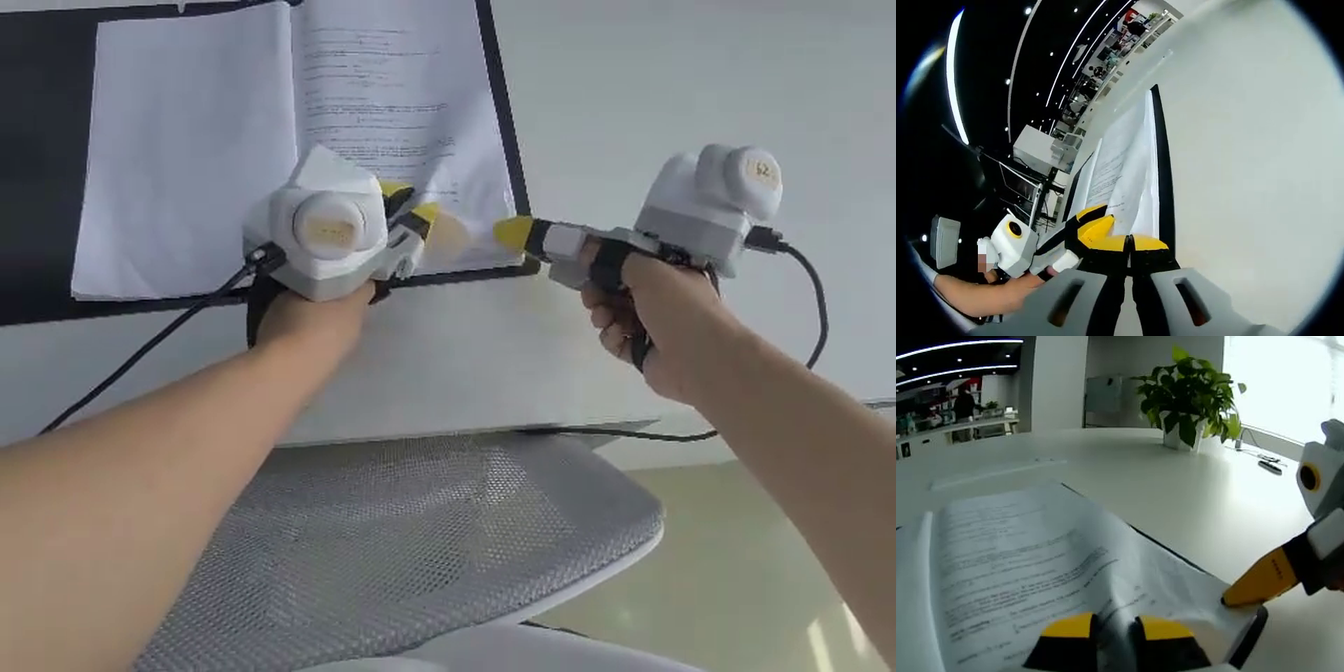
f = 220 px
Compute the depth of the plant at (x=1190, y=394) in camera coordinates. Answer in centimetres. 59.5
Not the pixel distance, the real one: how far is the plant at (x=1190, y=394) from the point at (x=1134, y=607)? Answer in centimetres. 65.2
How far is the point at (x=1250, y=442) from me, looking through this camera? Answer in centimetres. 188.9
